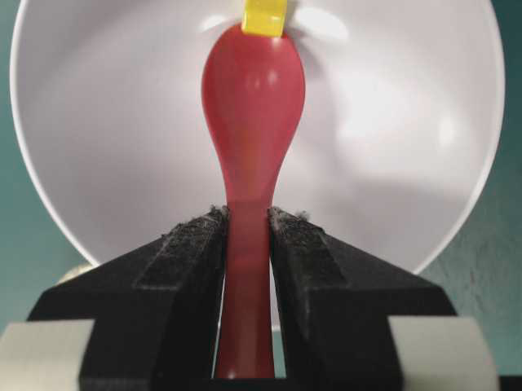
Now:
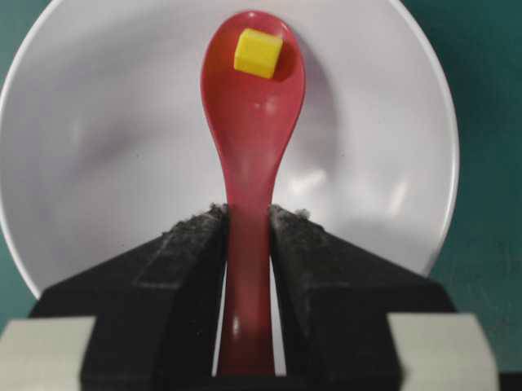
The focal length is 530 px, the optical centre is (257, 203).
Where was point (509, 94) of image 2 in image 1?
out of view
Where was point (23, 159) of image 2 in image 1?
[36, 105]
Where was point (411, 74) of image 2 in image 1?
[457, 26]
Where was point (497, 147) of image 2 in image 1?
out of view
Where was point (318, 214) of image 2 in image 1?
[341, 148]
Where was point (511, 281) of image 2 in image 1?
out of view
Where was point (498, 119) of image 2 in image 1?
out of view
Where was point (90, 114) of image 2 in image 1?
[100, 44]
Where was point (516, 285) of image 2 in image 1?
out of view
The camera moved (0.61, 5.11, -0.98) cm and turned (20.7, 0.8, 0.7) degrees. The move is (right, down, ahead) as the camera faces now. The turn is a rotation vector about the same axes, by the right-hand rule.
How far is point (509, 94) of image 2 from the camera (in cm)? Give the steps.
In image 1: out of view, so can't triangulate
Depth by eye ≈ 23.2 cm
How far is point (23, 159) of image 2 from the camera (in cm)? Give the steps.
In image 1: (36, 105)
Lens distortion: small
Without the rotation = (36, 105) rotated by (-20.7, -0.8, -0.7) degrees = (27, 301)
Shift in y = 301 - 159 = 142 px
Pixels from centre = 301 - 203 = 98 px
Depth = (focal length · move down - pixels from centre · move ahead) / shift = (530 · 5.11 - 98 · (-0.98)) / 142 = (2708.3 - (-96.04)) / 142 = 2804.34 / 142 = 19.7 cm
